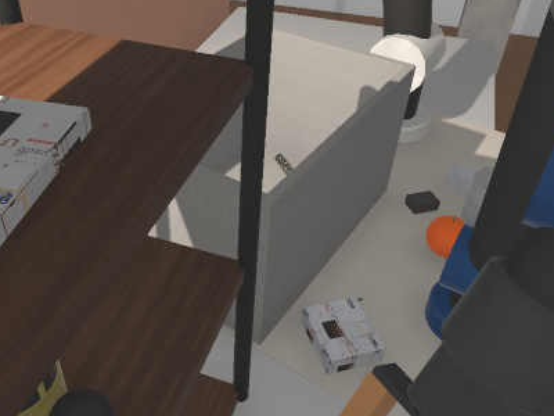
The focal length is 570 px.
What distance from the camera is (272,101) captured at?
0.966 meters

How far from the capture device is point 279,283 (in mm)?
668

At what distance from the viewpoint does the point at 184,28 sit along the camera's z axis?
1318 mm

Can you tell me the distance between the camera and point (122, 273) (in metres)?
0.488

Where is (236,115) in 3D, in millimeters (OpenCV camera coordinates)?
(-68, -152, 936)

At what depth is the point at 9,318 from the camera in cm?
20.8

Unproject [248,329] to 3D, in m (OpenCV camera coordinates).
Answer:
(-0.028, 0.118, 0.558)

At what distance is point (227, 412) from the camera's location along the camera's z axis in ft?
1.993

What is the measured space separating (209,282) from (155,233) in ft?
0.737

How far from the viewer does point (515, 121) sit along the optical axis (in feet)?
1.675

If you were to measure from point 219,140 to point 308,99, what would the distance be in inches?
6.20

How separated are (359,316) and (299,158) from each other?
0.369m

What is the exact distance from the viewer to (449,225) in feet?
2.655

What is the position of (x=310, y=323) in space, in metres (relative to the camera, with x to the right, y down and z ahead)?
(0.040, 0.138, 0.693)

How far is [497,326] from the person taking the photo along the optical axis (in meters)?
0.290
